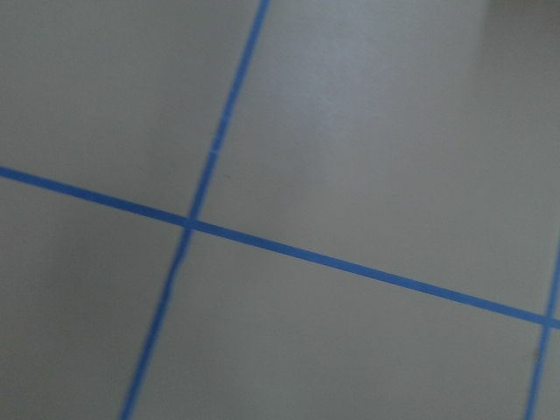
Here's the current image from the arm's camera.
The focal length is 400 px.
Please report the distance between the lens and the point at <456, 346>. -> ~42.8 cm.
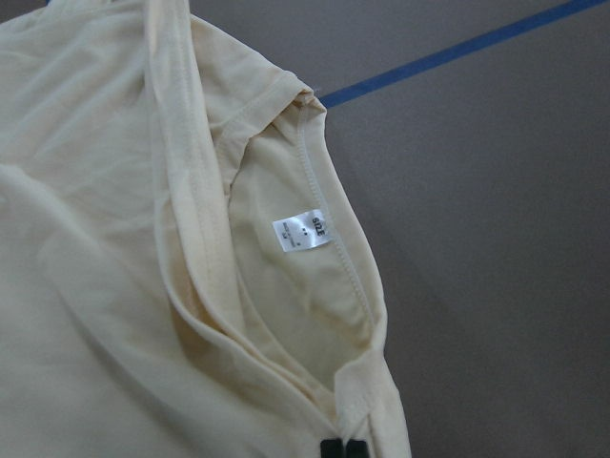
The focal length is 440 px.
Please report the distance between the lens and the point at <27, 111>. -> ~29.5 cm.
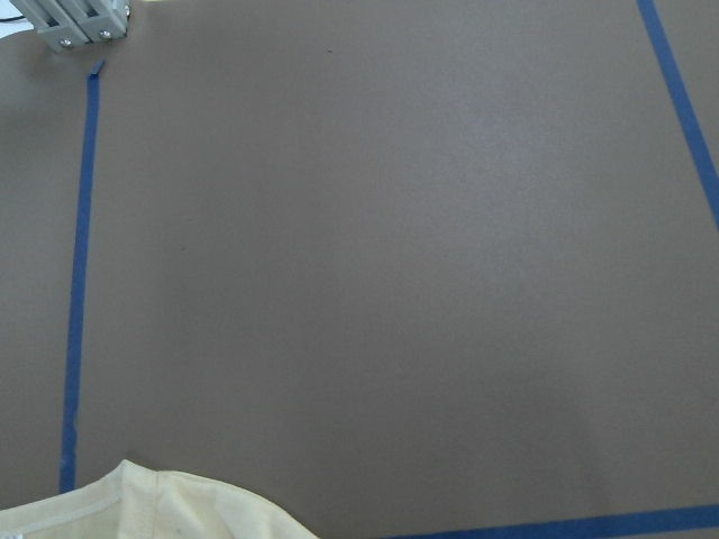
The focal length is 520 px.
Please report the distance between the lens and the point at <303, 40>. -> ~38.2 cm.
